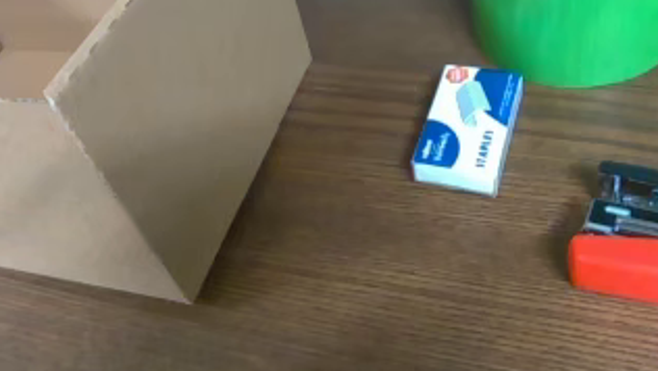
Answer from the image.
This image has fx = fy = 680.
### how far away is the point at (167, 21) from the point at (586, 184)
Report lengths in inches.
6.1 inches

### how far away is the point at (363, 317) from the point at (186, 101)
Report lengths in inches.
3.7 inches

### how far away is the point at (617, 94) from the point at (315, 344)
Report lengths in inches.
6.0 inches

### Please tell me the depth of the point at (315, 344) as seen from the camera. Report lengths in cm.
23.1 centimetres

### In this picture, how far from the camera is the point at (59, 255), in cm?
24.9 centimetres

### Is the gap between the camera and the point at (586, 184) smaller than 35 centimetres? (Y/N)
Y

